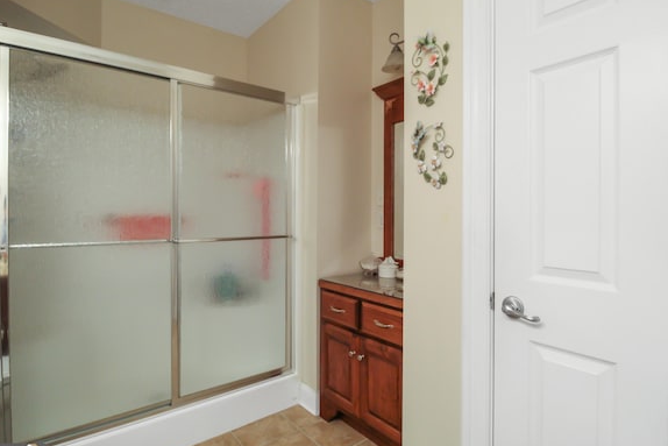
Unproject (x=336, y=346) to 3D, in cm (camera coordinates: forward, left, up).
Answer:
(204, -2, -71)

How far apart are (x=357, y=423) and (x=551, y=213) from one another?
1573 millimetres

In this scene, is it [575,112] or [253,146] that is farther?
[253,146]

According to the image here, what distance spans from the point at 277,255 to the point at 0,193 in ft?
4.43

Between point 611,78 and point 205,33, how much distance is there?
2792 millimetres

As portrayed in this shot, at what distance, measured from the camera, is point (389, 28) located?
7.58 ft

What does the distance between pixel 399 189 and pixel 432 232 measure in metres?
0.96

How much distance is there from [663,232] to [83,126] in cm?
221

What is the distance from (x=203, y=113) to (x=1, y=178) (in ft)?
3.05

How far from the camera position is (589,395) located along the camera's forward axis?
38.5 inches

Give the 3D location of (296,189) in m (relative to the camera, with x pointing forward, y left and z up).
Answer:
(2.35, 0.25, 0.22)

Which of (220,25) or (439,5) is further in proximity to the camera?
(220,25)

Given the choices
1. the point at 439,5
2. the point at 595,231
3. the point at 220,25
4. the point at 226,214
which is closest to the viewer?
the point at 595,231

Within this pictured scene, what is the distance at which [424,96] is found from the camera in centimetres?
133

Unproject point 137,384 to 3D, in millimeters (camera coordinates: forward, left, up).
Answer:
(1848, 1006, -831)

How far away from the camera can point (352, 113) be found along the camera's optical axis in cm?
234

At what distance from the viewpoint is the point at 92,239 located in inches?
67.4

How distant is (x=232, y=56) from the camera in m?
2.92

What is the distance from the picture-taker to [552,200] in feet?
3.40

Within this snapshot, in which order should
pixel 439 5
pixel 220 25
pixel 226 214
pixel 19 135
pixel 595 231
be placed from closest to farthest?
pixel 595 231
pixel 439 5
pixel 19 135
pixel 226 214
pixel 220 25

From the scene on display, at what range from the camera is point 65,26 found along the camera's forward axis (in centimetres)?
212

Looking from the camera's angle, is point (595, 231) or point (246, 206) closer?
point (595, 231)

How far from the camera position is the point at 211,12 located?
2576 mm
